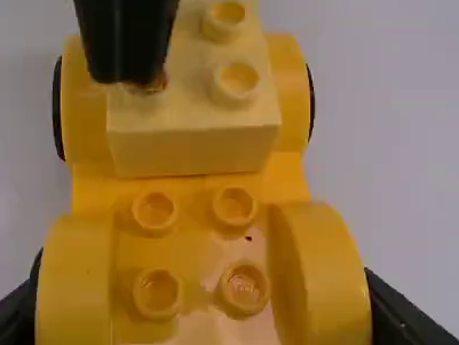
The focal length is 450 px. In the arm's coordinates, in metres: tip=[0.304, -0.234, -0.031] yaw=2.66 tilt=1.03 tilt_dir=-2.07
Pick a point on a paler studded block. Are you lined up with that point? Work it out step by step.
Paler studded block: pixel (192, 148)
Where the gripper would land if it went straight down: (202, 293)
Gap right in the image ≈ -0.002 m
Gap up in the image ≈ 0.019 m
Image right, in the arm's axes = (cos(yaw), sin(yaw)) = (cos(2.66), sin(2.66)) = (-0.886, 0.463)
Image up, in the arm's axes = (-sin(yaw), cos(yaw)) = (-0.463, -0.886)
Move = gap right · image right + gap up · image up = -0.002 · (-0.886, 0.463) + 0.019 · (-0.463, -0.886) = (-0.007, -0.018) m
Target = tip + move = (0.304, -0.234) + (-0.007, -0.018) = (0.297, -0.252) m
Length of the move = √((-0.007)² + (-0.018)²) = 0.019 m
Lined up (within 0.02 m)? 0.019 < 0.02, so yes
